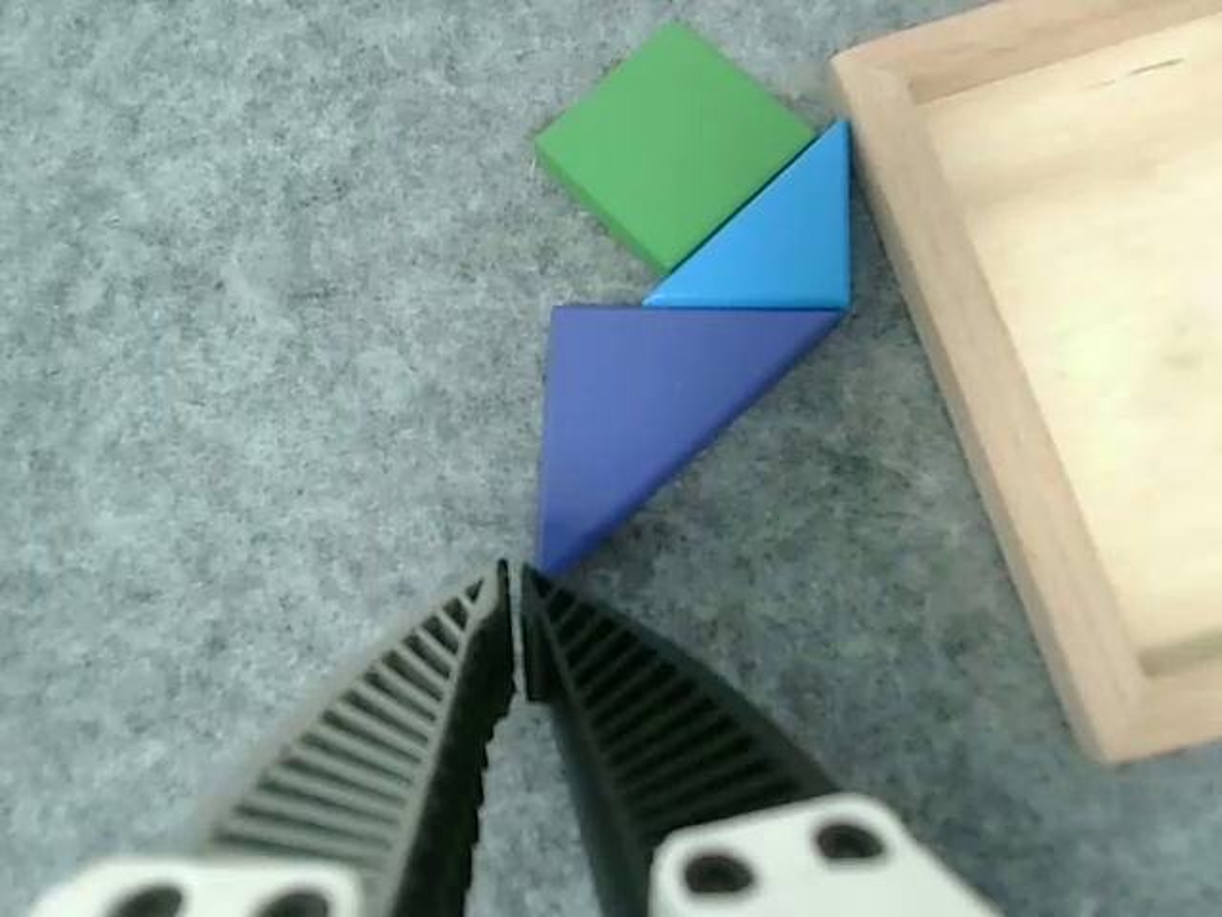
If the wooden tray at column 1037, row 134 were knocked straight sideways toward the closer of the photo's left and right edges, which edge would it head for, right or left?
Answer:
Right.
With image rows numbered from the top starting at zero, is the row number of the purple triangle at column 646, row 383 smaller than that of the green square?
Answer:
No.
